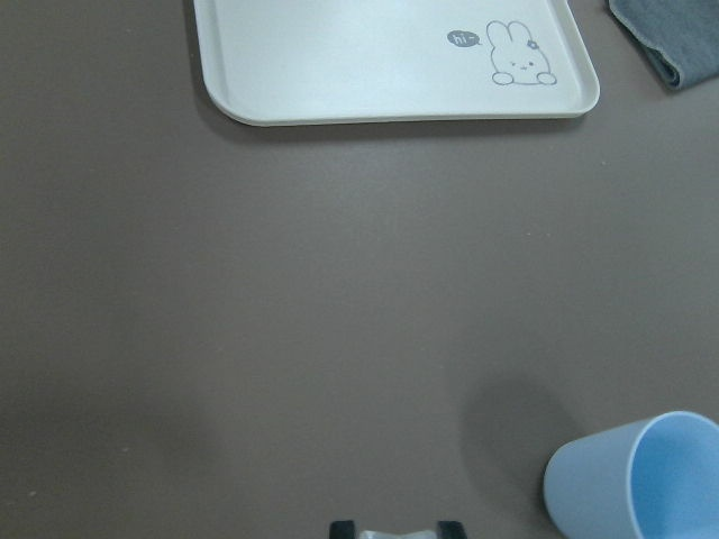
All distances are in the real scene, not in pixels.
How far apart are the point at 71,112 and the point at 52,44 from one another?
51 mm

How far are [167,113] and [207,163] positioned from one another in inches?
1.61

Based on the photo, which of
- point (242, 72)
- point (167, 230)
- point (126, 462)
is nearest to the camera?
point (126, 462)

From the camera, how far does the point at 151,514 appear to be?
0.25 m

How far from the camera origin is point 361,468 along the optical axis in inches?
11.13

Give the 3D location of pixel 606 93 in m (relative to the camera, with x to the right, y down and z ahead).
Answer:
(0.205, -0.149, 0.436)

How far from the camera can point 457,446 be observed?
0.988 ft

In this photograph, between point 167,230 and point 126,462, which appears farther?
point 167,230

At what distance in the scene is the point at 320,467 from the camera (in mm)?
278

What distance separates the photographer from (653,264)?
1.266ft

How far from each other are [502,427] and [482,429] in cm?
1.3

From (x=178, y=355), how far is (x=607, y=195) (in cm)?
32.5

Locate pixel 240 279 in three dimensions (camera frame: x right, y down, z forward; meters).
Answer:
(-0.069, 0.004, 0.301)

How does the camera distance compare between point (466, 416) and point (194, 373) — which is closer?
point (194, 373)

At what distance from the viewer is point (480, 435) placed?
1.007 feet

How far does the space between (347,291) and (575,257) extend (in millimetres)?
170

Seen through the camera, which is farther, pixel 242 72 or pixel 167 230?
pixel 242 72

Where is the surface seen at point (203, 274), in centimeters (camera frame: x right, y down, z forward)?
(-8.8, 0.1, 29.6)

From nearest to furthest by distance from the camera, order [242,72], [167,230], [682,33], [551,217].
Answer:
[167,230]
[242,72]
[551,217]
[682,33]

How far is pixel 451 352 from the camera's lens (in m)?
0.32

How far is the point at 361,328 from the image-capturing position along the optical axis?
12.20 inches

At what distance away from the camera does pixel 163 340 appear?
0.28 metres

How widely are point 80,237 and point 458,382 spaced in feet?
0.76
